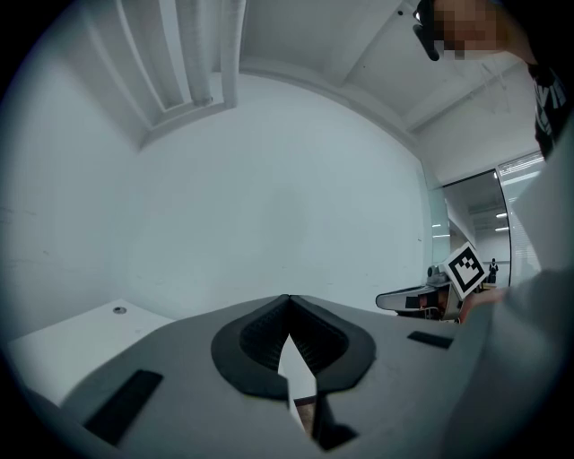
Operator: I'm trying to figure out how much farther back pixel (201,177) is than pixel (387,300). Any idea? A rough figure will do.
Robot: 41 centimetres.
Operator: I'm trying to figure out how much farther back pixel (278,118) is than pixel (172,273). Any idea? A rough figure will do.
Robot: 24 centimetres.
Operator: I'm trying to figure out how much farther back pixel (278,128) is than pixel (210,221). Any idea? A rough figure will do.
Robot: 15 centimetres.
